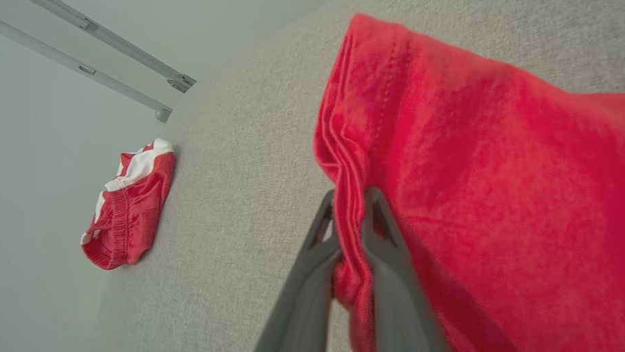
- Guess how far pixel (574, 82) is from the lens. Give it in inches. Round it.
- 6 in
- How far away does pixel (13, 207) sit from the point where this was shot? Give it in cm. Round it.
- 82 cm
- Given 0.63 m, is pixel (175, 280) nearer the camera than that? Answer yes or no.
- yes
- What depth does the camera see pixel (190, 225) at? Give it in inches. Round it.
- 15 in
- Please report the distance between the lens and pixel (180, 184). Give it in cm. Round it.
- 43 cm
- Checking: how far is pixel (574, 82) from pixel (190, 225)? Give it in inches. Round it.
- 14 in
